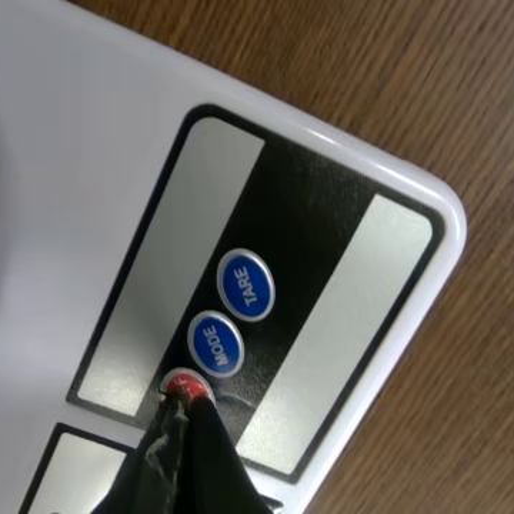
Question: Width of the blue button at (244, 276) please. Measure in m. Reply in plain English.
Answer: Best guess: 0.011 m.

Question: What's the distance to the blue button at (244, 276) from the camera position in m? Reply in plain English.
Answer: The depth is 0.093 m.

